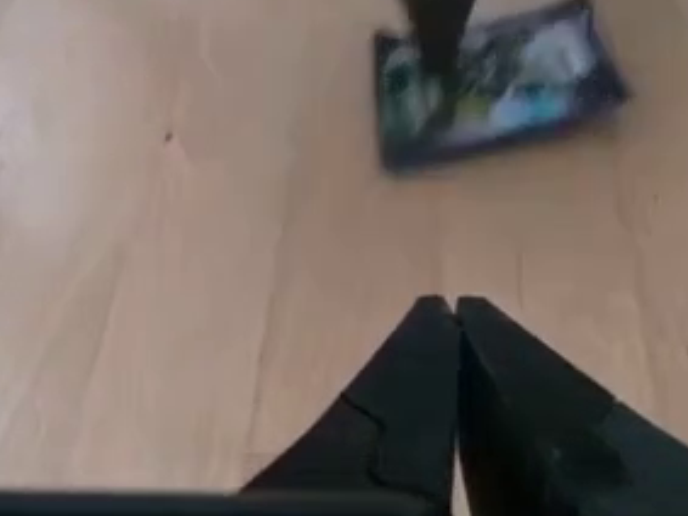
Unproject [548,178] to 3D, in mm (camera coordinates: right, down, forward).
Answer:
(57, -22, 218)

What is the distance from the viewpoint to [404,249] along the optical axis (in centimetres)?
21.3

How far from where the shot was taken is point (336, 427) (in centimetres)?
7.2

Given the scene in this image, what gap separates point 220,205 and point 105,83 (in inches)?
3.41

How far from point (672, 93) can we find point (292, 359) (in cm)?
13.4

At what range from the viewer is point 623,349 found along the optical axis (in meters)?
0.18

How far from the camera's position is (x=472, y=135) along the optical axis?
0.767 feet

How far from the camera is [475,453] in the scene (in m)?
0.09

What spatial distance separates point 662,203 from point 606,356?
1.94 inches

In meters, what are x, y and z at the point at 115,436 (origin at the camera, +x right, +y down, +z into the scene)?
(-0.055, 0.043, 0.196)

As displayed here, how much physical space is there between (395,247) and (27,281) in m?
0.11

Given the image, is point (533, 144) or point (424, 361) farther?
point (533, 144)

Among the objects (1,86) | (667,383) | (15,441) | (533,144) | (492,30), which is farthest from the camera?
(1,86)

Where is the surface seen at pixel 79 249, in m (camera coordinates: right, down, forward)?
(-0.079, -0.003, 0.239)

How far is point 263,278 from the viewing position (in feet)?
0.71

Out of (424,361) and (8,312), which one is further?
(8,312)

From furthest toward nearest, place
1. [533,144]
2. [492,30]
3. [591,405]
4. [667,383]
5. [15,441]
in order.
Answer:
[492,30] → [533,144] → [15,441] → [667,383] → [591,405]

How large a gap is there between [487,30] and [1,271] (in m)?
0.17

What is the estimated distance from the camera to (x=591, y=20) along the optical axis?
0.830 ft

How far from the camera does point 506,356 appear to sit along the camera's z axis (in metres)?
0.09

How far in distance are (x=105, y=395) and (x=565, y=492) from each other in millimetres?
163

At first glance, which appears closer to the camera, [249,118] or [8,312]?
[8,312]

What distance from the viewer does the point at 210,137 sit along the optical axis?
259 mm
